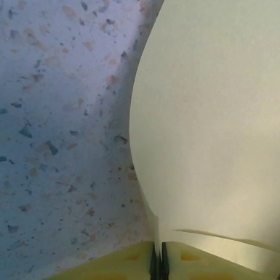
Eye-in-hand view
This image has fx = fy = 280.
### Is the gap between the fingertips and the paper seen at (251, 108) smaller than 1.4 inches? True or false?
False.

